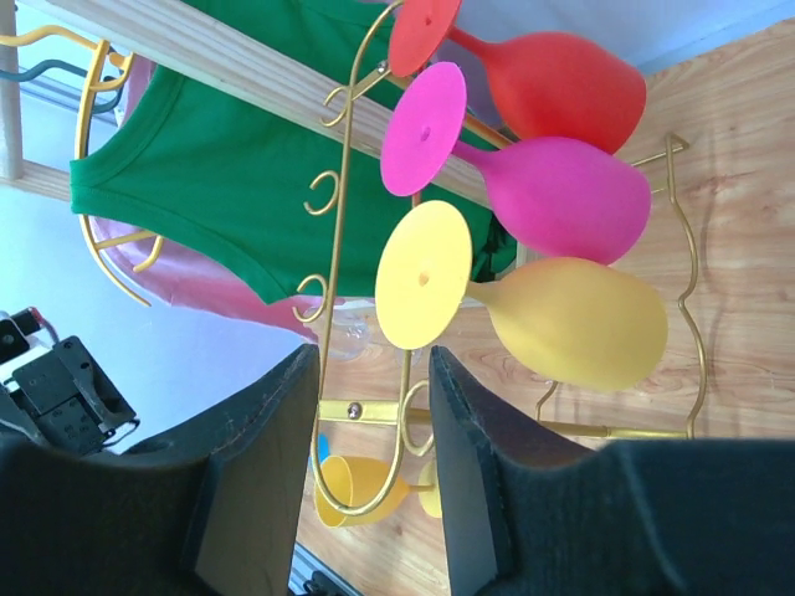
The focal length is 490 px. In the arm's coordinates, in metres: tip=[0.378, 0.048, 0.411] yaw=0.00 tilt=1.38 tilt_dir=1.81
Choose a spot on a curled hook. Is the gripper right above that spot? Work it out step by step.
Curled hook: pixel (307, 319)
Going straight down, the gripper lands at: (780, 442)
Error right in the image ≈ -0.154 m
Error up in the image ≈ 0.069 m
Image right, in the arm's axes = (cos(yaw), sin(yaw)) = (cos(0.00), sin(0.00)) = (1.000, 0.000)
Image up, in the arm's axes = (-sin(yaw), cos(yaw)) = (0.000, 1.000)
Move = error right * image right + error up * image up = -0.154 * (1.000, 0.000) + 0.069 * (0.000, 1.000) = (-0.154, 0.069) m
Goal = tip + move = (0.378, 0.048) + (-0.154, 0.069) = (0.224, 0.117) m
Distance to move = sqrt((-0.154)^2 + 0.069^2) = 0.169 m
Lined up (within 0.02 m)? 0.169 >= 0.02, so no
